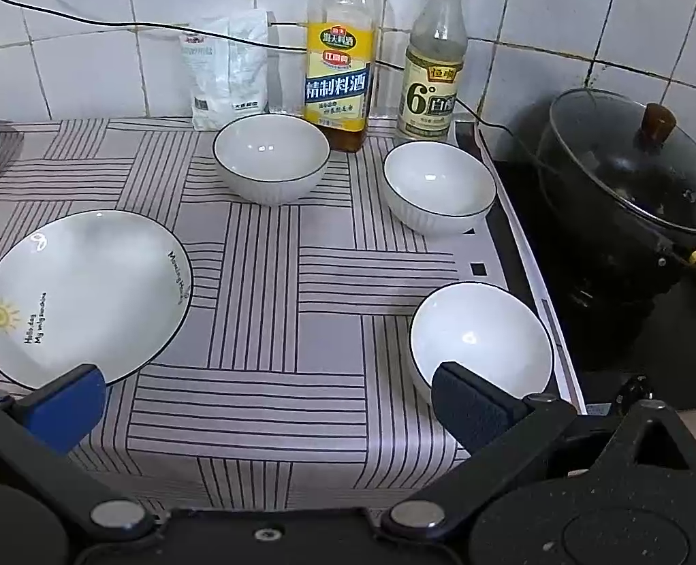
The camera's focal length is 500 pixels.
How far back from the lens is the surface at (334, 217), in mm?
The depth is 519 millimeters.
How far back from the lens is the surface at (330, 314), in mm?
The depth is 438 millimeters.
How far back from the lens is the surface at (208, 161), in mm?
The depth is 556 millimeters.
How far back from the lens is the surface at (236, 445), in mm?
The depth is 355 millimeters.
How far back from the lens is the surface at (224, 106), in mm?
The depth is 552 millimeters.
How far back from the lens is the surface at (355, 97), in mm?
The depth is 536 millimeters.
